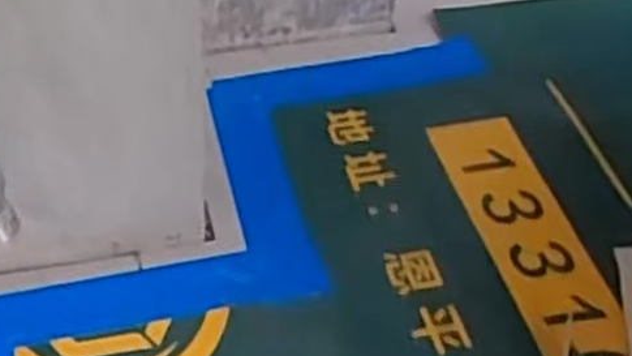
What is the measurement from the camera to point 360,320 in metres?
0.637

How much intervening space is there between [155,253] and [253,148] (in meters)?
0.123

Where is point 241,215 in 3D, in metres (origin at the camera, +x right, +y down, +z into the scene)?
(-0.053, 0.027, 0.679)

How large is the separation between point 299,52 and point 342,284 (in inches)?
9.85

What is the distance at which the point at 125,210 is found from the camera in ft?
1.984

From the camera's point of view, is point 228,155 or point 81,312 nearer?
point 81,312

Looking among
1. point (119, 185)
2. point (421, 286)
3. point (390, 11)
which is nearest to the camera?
point (119, 185)

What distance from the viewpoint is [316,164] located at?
2.388 feet

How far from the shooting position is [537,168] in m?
0.747

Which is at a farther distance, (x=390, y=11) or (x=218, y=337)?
(x=390, y=11)

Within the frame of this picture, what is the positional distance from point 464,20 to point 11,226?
572 mm

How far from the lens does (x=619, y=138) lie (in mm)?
797

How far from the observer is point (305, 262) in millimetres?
664

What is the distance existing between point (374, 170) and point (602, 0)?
1.010 ft

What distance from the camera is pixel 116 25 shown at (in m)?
0.504

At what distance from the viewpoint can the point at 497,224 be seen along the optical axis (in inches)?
27.56

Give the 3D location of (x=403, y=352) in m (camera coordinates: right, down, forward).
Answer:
(0.053, 0.109, 0.620)

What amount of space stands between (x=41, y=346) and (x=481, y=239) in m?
0.308

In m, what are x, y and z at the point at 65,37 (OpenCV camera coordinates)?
(-0.133, -0.075, 0.499)

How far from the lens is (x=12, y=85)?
0.507 metres

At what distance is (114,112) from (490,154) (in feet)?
1.051

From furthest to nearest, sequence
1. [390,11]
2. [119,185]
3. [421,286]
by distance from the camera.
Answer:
[390,11] > [421,286] > [119,185]

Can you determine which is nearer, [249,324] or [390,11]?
[249,324]
